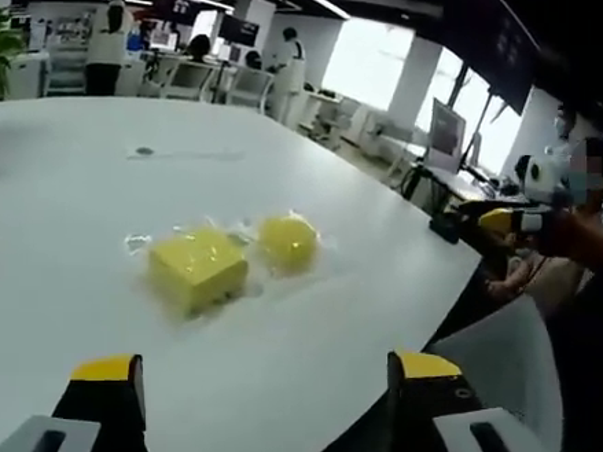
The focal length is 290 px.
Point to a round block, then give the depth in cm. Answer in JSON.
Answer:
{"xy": [287, 243], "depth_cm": 37.5}

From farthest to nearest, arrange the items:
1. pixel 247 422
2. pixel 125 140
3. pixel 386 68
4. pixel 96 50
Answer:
pixel 386 68
pixel 96 50
pixel 125 140
pixel 247 422

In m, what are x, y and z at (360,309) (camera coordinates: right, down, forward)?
(0.079, 0.109, 0.366)

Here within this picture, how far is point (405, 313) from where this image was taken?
391 mm

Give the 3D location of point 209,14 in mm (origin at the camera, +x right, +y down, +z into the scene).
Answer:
(-1974, -4928, 5185)

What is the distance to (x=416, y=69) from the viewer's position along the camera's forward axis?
4.32 metres

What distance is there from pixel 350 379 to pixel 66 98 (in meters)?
1.14

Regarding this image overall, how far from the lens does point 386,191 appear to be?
870mm

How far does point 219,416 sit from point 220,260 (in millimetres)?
158

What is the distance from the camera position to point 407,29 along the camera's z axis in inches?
166.29

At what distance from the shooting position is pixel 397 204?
81.1cm

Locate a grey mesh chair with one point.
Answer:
[481,357]

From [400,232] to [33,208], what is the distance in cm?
69.5

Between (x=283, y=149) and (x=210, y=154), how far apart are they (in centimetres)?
29.0

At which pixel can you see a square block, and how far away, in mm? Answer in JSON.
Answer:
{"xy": [195, 269], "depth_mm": 266}

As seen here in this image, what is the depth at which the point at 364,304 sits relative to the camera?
14.95 inches

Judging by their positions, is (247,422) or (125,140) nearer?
(247,422)

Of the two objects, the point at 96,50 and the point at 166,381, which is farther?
the point at 96,50

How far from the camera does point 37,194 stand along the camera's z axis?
0.971 feet

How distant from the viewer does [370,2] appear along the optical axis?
3.60 meters
